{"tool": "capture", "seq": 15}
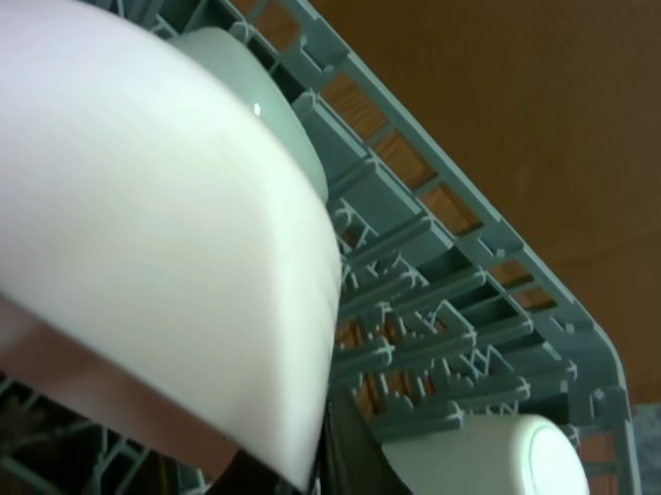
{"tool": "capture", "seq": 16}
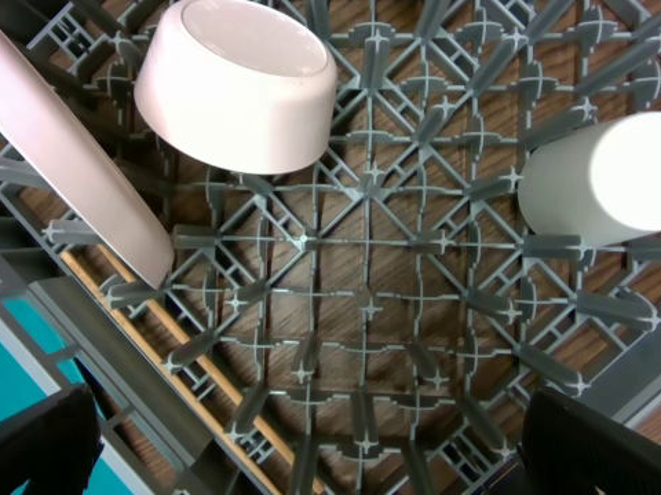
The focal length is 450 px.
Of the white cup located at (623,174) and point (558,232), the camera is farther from point (558,232).
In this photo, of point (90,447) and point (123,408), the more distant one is point (123,408).
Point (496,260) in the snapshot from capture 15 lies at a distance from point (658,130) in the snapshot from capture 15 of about 8 in.
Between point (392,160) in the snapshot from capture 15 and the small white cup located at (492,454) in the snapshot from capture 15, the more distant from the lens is point (392,160) in the snapshot from capture 15.
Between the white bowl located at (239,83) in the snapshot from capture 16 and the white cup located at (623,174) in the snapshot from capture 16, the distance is 7 in.
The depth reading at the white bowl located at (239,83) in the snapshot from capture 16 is 8 in.
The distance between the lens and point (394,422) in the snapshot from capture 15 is 10 in.
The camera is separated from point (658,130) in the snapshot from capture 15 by 15 in.
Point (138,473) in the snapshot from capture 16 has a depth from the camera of 10 in.
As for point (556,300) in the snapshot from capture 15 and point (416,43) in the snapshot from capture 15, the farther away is point (416,43) in the snapshot from capture 15.
